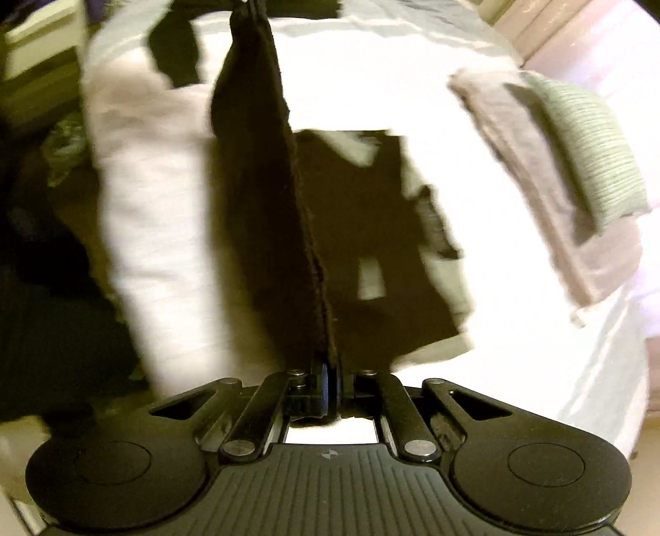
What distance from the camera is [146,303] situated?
309 millimetres

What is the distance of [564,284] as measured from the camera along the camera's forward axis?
1.904 feet

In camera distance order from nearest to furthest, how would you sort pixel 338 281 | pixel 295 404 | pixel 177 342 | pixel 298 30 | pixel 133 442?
1. pixel 133 442
2. pixel 295 404
3. pixel 177 342
4. pixel 338 281
5. pixel 298 30

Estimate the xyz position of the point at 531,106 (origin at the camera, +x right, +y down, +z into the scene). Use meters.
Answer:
(0.494, -0.435, 0.546)

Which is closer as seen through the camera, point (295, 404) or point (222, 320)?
point (295, 404)

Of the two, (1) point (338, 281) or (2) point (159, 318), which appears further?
(1) point (338, 281)

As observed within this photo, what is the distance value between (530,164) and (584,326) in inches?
16.39

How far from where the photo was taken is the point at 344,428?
0.338m

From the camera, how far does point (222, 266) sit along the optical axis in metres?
0.347

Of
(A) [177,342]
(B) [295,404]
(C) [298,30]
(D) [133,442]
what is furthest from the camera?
(C) [298,30]

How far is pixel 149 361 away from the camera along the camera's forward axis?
297 mm

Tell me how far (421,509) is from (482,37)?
1.481m

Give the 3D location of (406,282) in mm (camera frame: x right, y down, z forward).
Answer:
(105, 0, 419)

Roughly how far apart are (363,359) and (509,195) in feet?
1.666

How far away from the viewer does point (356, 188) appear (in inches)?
17.24

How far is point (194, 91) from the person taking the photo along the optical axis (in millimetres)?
398

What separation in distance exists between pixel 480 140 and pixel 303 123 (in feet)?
1.410

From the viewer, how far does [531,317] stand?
50.4cm

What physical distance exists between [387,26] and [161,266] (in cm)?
86.1

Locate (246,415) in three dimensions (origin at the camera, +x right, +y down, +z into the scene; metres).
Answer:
(-0.021, 0.033, 0.068)

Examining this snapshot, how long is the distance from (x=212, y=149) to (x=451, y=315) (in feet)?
1.390

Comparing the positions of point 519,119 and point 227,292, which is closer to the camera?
point 227,292

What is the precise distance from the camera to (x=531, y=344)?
1.600 ft
